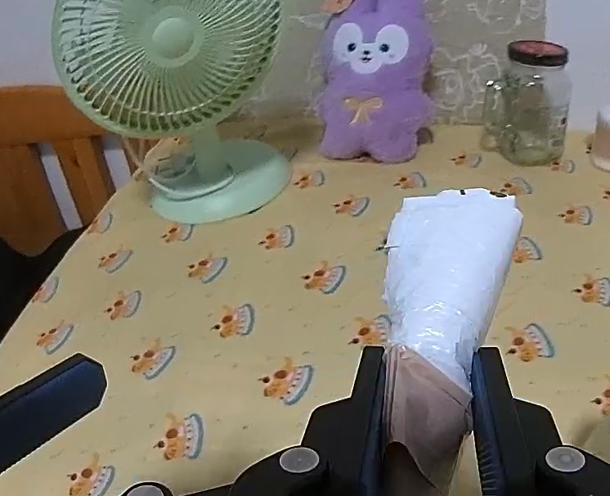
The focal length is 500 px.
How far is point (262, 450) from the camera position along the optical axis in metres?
0.315

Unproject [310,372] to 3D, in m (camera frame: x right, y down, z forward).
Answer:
(0.002, 0.090, 0.363)

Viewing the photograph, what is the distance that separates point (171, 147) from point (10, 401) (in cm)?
64.2

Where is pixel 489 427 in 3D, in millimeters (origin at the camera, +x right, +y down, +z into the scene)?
(33, 34, 86)

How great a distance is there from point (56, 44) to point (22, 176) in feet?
1.956

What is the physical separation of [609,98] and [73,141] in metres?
0.852

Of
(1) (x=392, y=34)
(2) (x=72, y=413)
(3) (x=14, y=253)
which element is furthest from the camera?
(3) (x=14, y=253)

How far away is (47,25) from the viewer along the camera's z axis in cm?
70.3

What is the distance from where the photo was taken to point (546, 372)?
0.321 metres

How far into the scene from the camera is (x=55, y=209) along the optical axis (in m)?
0.924

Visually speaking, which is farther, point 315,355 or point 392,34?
point 392,34

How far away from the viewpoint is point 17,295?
83.3 centimetres

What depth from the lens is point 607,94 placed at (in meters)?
0.580

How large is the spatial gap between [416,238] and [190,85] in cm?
35.7

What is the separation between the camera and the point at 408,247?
128 millimetres

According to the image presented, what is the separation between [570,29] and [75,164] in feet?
2.670

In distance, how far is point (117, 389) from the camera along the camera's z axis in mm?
373

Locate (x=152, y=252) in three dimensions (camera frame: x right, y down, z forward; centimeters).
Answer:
(-16.2, 0.5, 51.5)

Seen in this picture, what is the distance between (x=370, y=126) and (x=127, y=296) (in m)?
0.331

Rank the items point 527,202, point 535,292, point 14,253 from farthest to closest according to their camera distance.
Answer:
point 14,253, point 527,202, point 535,292

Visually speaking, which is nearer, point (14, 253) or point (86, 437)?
point (86, 437)

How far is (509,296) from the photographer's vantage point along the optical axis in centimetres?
38.8

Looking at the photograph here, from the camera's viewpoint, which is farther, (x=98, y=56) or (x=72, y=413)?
(x=98, y=56)
